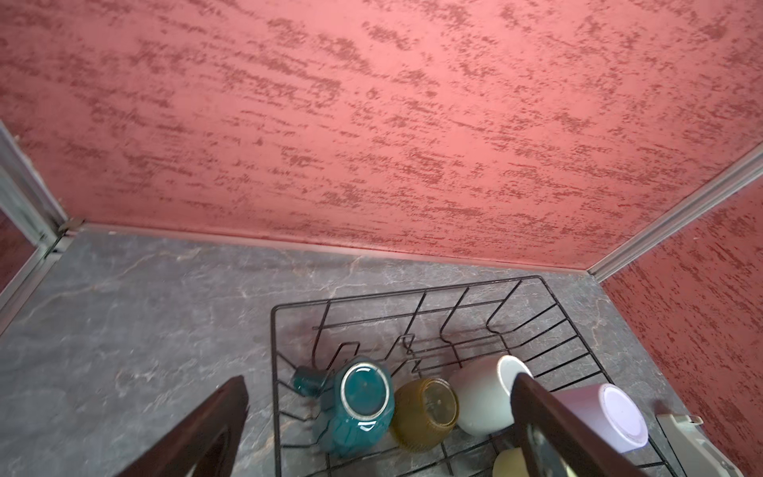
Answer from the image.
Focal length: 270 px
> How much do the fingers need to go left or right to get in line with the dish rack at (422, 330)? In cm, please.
It's 7.8 centimetres right.
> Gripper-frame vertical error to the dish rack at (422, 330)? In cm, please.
Shift 26.6 centimetres down.
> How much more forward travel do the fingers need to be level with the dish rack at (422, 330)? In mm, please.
291 millimetres along the approach axis.
